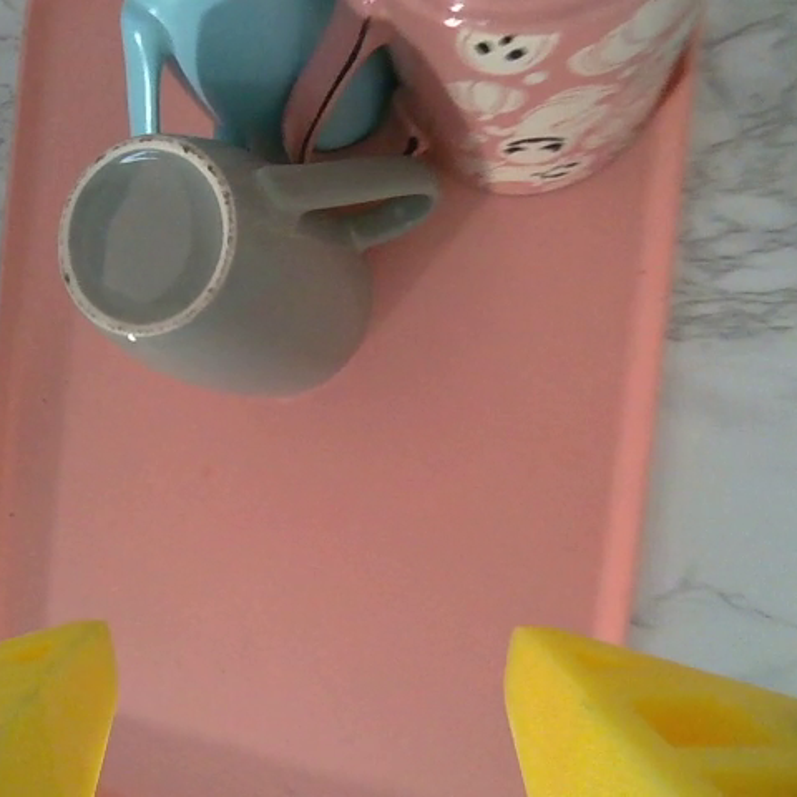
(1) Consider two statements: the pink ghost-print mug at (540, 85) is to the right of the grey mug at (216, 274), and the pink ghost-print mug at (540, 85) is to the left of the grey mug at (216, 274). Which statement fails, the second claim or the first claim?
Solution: the second claim
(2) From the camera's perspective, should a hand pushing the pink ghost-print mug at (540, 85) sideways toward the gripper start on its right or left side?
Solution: right
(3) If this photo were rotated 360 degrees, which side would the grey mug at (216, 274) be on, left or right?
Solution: left
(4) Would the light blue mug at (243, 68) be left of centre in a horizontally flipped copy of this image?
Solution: no
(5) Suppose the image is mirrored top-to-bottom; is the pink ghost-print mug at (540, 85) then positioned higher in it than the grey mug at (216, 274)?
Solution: no
